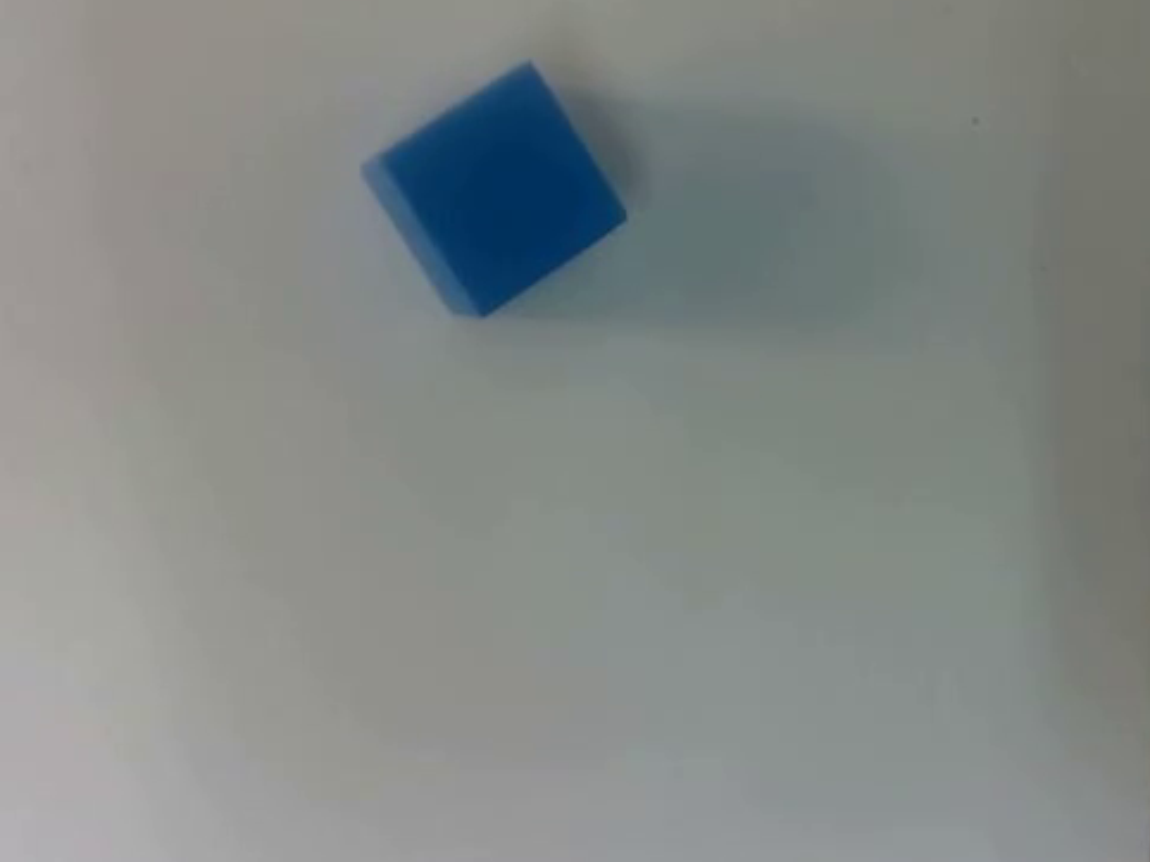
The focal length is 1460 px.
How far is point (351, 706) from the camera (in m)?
0.265
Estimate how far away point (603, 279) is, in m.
0.274
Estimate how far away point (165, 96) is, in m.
0.245
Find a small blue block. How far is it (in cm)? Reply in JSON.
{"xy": [494, 189], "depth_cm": 24.1}
